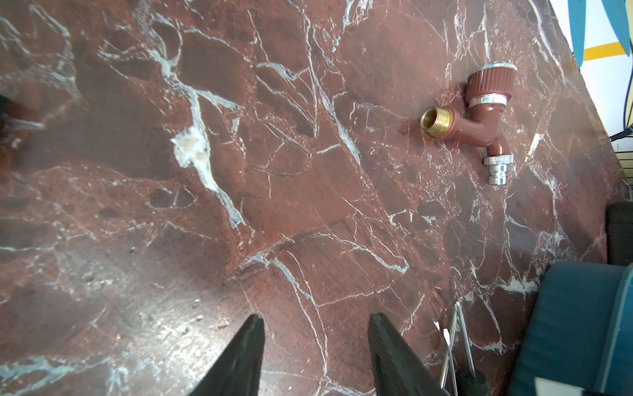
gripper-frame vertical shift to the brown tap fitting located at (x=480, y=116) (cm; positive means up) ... 5.6
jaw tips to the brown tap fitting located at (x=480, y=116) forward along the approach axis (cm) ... 16.2
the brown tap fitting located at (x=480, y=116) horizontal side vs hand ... right
